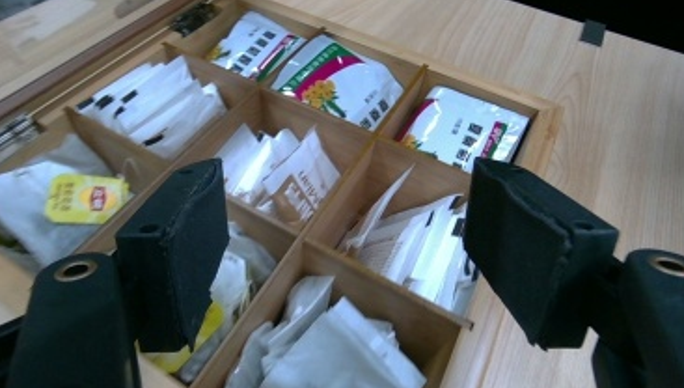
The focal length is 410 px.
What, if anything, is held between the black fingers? Nothing
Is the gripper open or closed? The gripper is open.
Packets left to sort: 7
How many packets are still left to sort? 7 packets
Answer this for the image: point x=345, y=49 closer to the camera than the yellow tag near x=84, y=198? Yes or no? No
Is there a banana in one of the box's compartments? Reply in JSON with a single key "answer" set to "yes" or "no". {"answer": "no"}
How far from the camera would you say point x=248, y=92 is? 8.5 inches
